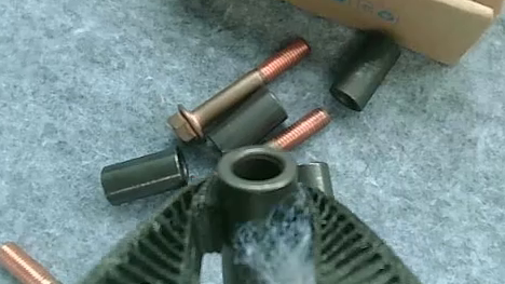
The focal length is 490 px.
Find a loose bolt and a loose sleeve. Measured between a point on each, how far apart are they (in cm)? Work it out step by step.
Loose bolt: at (236, 93), depth ≈ 22.3 cm
Loose sleeve: at (146, 175), depth ≈ 20.8 cm
Gap across the image ≈ 5.1 cm
Depth gap = 22.3 - 20.8 = 1.5 cm
Distance = sqrt(gap across the image^2 + depth gap^2) = sqrt(5.1^2 + 1.5^2) = 5.3 cm
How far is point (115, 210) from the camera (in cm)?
21.9
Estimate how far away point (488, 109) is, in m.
0.23
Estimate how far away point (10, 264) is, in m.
0.21
